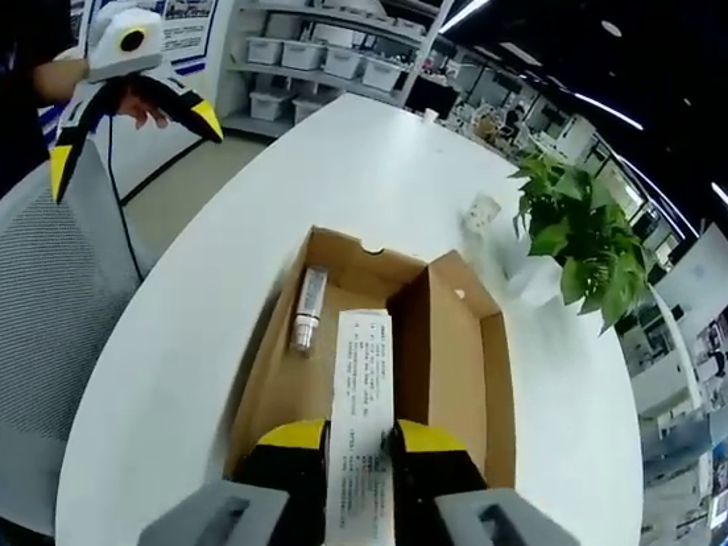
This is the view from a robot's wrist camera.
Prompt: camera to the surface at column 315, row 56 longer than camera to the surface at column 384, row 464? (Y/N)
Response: Y.

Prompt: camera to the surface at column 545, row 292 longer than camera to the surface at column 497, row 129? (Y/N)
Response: N.

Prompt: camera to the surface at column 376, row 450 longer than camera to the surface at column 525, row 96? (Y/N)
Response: N.

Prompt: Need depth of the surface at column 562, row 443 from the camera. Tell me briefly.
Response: I'd estimate 32.4 cm.

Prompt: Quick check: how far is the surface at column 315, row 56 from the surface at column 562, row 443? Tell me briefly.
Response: Roughly 242.7 cm in a straight line.

